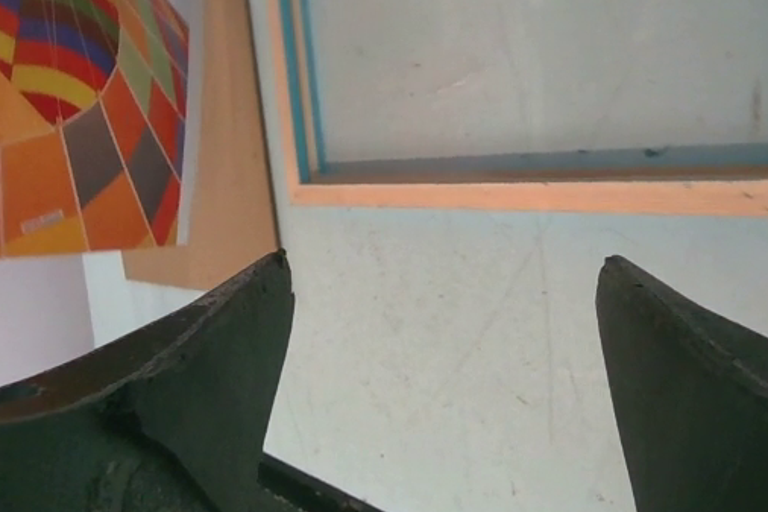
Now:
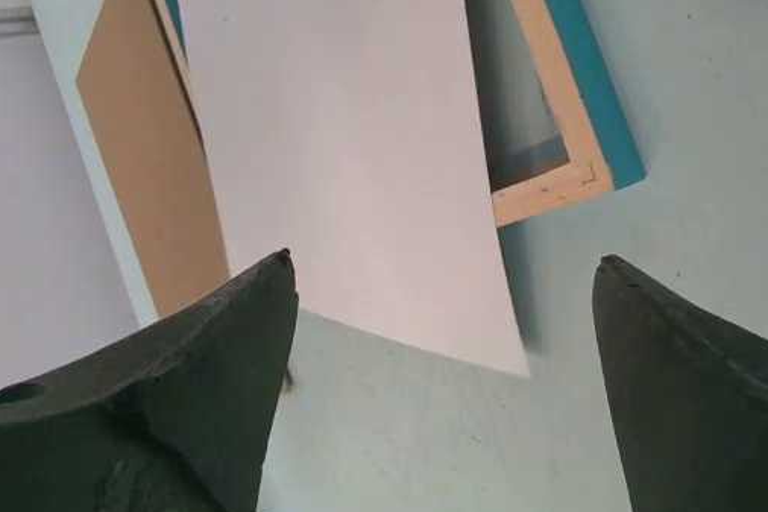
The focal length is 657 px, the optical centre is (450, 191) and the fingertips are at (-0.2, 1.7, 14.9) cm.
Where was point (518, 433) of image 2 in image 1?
[580, 405]
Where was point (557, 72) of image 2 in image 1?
out of view
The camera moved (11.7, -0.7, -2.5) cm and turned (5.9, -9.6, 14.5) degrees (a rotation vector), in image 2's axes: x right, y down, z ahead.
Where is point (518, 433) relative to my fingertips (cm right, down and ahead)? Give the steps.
Match in image 1: (580, 405)
Lens distortion: small
Corrected for the turn = (580, 405) rotated by (-5.9, 9.6, -14.5) degrees = (771, 438)
Shift in x = 771 - 518 = 253 px
Pixels from centre = 771 - 450 = 321 px
Depth = (focal length * move right - pixels from centre * move ahead) / shift = (657 * 11.7 - 321 * (-2.5)) / 253 = (7686.9 - (-802.5)) / 253 = 8489.4 / 253 = 33.6 cm
Right of the camera = (x - centre x) * depth / focal length = (518 - 450) * 33.6 / 657 = 3.5 cm
Down from the camera = (y - centre y) * depth / focal length = (433 - 191) * 33.6 / 657 = 12.4 cm
Offset = (right, down, depth) - fingertips = (3.5, 12.4, 33.6) - (-0.2, 1.7, 14.9) = (3.7, 10.7, 18.7) cm
Would the fingertips close on that exact spot? no
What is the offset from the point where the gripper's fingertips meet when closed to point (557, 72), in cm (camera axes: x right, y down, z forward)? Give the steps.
Match in image 1: out of view, so can't triangulate
Depth by eye: about 23.4 cm
Right of the camera = (x - centre x) * depth / focal length = (557 - 450) * 23.4 / 657 = 3.8 cm
Down from the camera = (y - centre y) * depth / focal length = (72 - 191) * 23.4 / 657 = -4.2 cm
Offset = (right, down, depth) - fingertips = (3.8, -4.2, 23.4) - (-0.2, 1.7, 14.9) = (4.0, -5.9, 8.5) cm
Would the fingertips close on that exact spot? no
